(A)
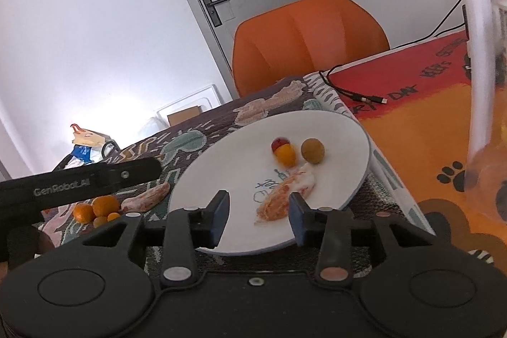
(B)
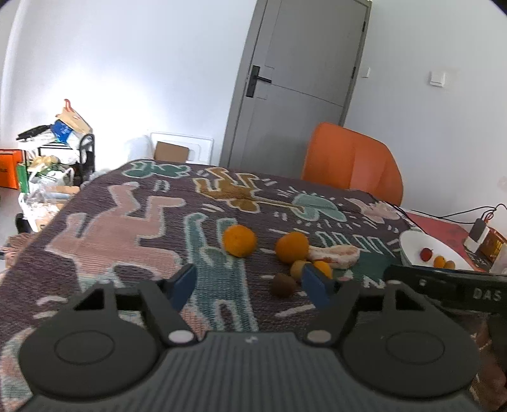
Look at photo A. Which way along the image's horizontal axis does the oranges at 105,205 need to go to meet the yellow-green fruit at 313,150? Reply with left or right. Right.
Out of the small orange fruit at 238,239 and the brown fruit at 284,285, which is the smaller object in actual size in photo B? The brown fruit.
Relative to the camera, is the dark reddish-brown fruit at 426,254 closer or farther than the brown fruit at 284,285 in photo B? Farther.
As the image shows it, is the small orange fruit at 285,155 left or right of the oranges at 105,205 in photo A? Right.
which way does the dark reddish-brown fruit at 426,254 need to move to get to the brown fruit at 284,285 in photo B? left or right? Left.
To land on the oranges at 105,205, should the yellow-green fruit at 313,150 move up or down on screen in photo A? Down.
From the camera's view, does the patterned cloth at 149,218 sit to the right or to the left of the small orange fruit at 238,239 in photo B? Left.
